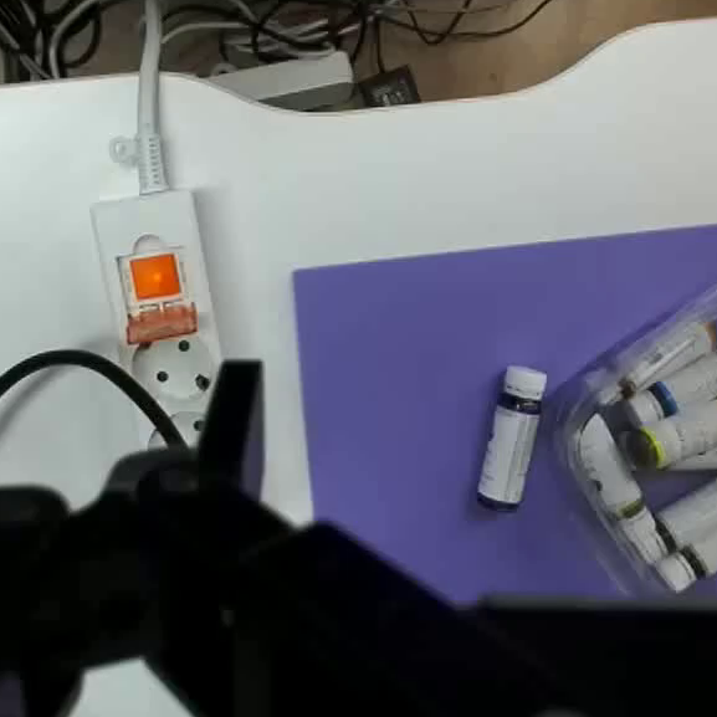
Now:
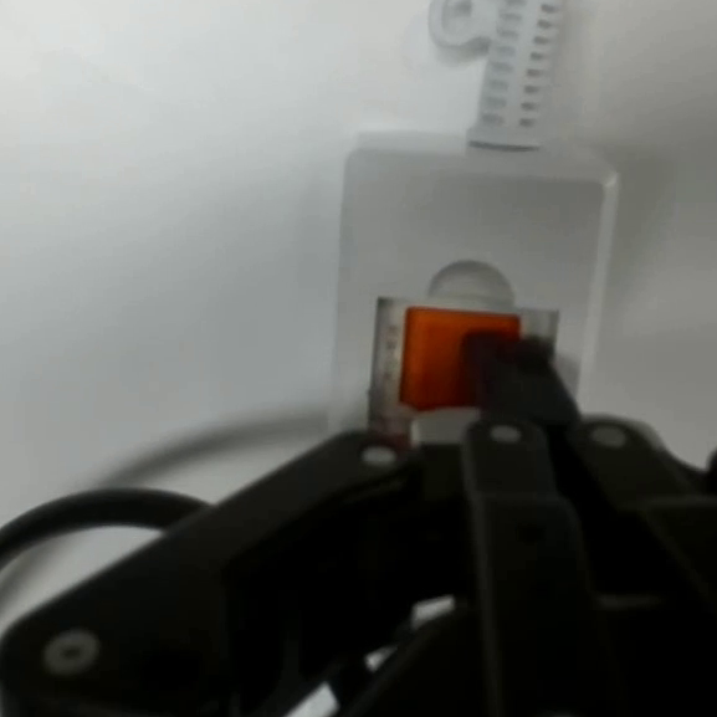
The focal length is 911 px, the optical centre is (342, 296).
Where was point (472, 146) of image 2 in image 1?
[140, 195]
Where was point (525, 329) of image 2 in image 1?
[185, 261]
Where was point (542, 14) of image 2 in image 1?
[150, 142]
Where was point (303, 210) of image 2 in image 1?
[83, 245]
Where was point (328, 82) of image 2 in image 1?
[77, 190]
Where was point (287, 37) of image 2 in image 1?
[54, 177]
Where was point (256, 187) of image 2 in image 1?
[60, 241]
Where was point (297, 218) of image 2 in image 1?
[82, 249]
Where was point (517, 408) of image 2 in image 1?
on the gripper
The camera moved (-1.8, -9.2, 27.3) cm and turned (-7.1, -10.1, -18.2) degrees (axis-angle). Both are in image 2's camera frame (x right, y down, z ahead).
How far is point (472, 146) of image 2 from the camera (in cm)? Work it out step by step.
Match in image 1: (140, 195)
Lens distortion: small
Corrected for the turn = (140, 195) rotated by (7.1, 10.1, 18.2) degrees = (358, 50)
Shift in x = 358 - 472 = -114 px
Pixels from centre = 358 - 342 = 16 px
Depth = (focal length × move right - pixels from centre × move ahead) / shift = (911 × (-1.8) - 16 × 27.3) / (-114) = (-1639.8 - 436.8) / (-114) = -2076.6 / (-114) = 18.2 cm
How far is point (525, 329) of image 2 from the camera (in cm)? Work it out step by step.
Match in image 1: (185, 261)
Lens distortion: small
Corrected for the turn = (185, 261) rotated by (7.1, 10.1, 18.2) degrees = (380, 127)
Shift in y = 127 - 329 = -202 px
Pixels from centre = 127 - 296 = -169 px
Depth = (focal length × move down - pixels from centre × move ahead) / shift = (911 × (-9.2) - (-169) × 27.3) / (-202) = (-8381.2 - (-4613.7)) / (-202) = -3767.5 / (-202) = 18.7 cm
